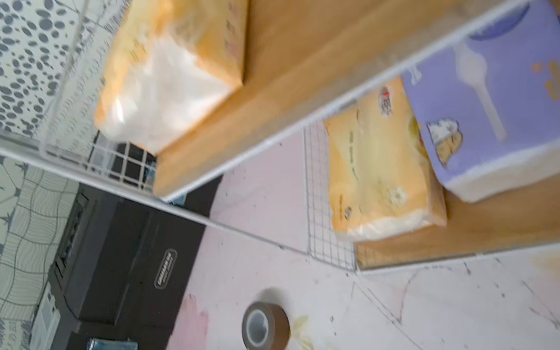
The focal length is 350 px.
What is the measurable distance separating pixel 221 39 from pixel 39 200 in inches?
29.48

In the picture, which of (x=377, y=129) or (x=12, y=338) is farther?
(x=12, y=338)

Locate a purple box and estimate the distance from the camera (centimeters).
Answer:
(510, 99), 26.9 centimeters

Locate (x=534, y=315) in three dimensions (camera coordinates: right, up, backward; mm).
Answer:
(177, -93, -289)

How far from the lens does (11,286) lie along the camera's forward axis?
2.005ft

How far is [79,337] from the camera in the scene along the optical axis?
0.463 meters

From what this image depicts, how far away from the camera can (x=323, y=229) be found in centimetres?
43.4

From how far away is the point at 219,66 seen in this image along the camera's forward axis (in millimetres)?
158

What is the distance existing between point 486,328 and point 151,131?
0.287m

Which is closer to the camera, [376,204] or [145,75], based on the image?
[145,75]

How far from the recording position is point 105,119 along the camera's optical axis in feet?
0.602

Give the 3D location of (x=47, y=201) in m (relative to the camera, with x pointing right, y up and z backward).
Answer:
(-0.523, -0.056, -0.714)

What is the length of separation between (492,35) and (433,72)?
0.140 feet

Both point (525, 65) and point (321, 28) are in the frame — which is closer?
point (321, 28)

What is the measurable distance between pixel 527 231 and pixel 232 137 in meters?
0.244

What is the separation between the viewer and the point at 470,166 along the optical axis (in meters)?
0.275

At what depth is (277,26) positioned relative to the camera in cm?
16.7

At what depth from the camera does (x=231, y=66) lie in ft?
0.531
